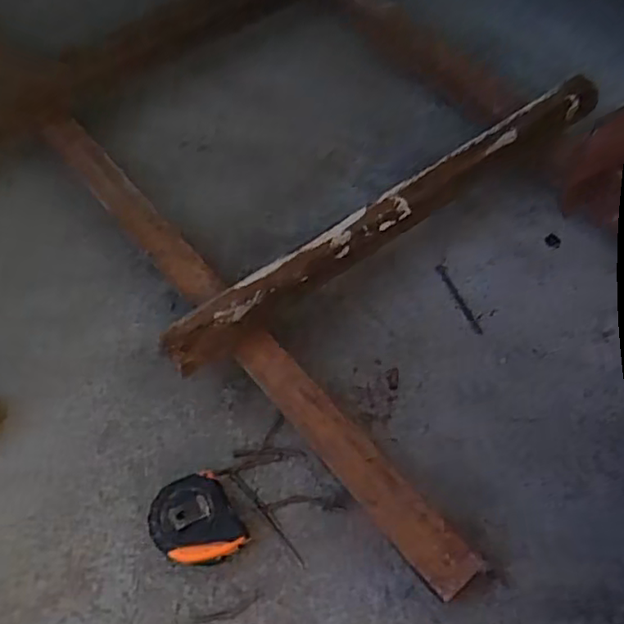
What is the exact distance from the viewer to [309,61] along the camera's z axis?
0.918 meters

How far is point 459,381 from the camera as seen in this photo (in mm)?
714

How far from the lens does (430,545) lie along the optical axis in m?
0.587

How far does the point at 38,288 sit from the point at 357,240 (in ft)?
1.316

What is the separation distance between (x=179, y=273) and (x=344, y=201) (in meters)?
0.247

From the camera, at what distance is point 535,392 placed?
2.292ft

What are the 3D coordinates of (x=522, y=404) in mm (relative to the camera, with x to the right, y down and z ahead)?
(226, 99, 694)

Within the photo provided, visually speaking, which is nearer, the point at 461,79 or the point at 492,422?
the point at 492,422

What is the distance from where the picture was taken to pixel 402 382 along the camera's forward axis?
721 millimetres

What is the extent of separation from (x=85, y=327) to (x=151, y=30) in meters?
0.405

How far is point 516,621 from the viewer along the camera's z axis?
1.948 ft

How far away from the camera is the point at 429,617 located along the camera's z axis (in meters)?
0.599

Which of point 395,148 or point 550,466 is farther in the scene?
point 395,148

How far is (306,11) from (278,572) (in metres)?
0.814

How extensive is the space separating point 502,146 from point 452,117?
18.7 centimetres

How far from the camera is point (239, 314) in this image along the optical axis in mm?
684

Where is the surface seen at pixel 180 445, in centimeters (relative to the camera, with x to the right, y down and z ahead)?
(-14.1, 14.4, 69.3)

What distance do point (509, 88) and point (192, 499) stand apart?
74.9 centimetres

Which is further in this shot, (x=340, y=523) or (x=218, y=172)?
(x=218, y=172)

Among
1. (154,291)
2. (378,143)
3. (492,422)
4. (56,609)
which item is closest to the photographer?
(56,609)

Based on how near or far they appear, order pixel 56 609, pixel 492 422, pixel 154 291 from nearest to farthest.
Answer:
pixel 56 609 → pixel 492 422 → pixel 154 291

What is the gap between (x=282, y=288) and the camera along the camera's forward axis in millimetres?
704

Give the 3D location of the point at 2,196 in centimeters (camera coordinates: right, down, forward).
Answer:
(-40.1, -14.9, 83.6)
